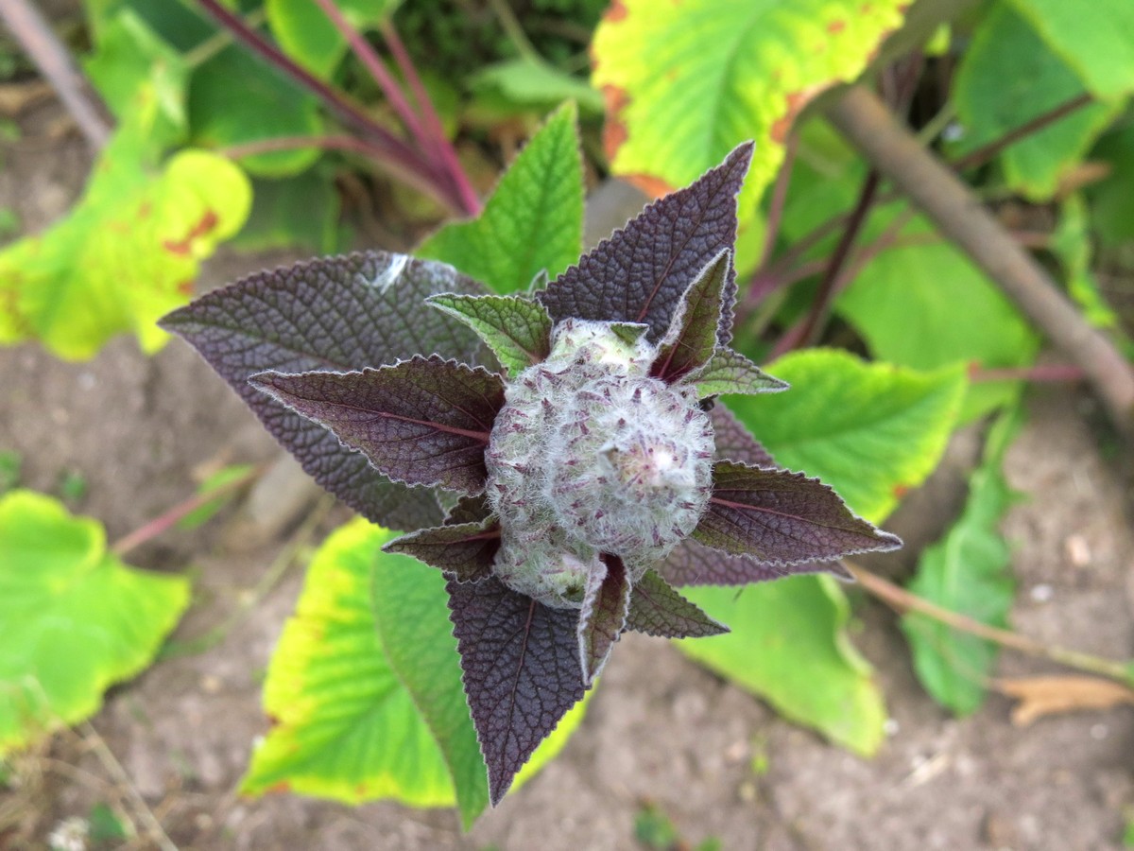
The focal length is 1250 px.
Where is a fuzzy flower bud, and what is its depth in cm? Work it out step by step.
Location: (594, 463)
Edge pixels: (551, 603), (635, 327)
Apparent span = sqrt((635 - 551)^2 + (603 - 327)^2) = 288 px
Real span: about 5.0 cm
Distance = focal length * real span / apparent span = 1250 * 5.0 / 288 = 21.7 cm
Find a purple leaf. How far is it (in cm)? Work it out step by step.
Location: (335, 341)
Edge pixels: (259, 273), (440, 518)
Apparent span = sqrt((440 - 259)^2 + (518 - 273)^2) = 305 px
Real span: about 6.2 cm
Distance = focal length * real span / apparent span = 1250 * 6.2 / 305 = 25.4 cm
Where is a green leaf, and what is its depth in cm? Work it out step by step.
Location: (374, 686)
Edge pixels: (323, 544), (466, 826)
Apparent span = sqrt((466 - 323)^2 + (826 - 544)^2) = 316 px
Real span: about 8.8 cm
Distance = focal length * real span / apparent span = 1250 * 8.8 / 316 = 34.8 cm
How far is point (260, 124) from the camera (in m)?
0.51
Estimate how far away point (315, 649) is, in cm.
34.9
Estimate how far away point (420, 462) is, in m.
0.23
